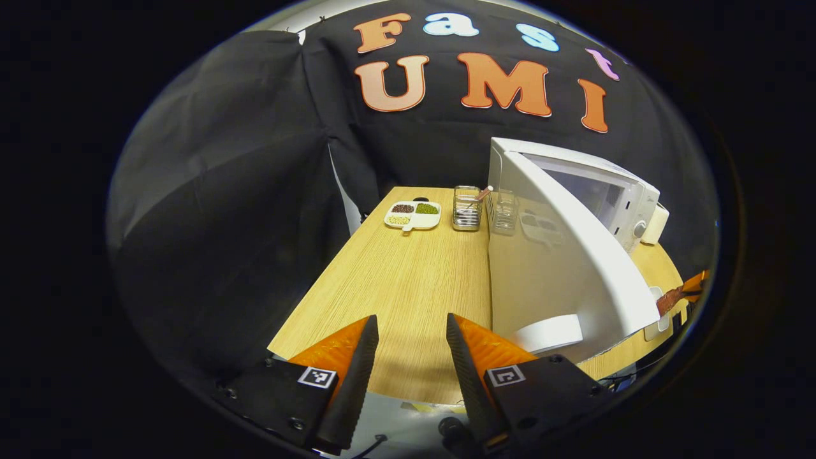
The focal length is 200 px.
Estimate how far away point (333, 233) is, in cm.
99.8
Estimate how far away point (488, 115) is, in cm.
62.2
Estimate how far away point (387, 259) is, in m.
0.45
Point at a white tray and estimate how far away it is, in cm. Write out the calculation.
Pixel: (423, 220)
Edge pixels: (385, 216), (440, 216)
Size in the image = 440 - 385 = 55 px
Actual size ≈ 16.0 cm
Distance = focal length · actual size / size in the image = 200 · 16.0 / 55 = 58.2 cm
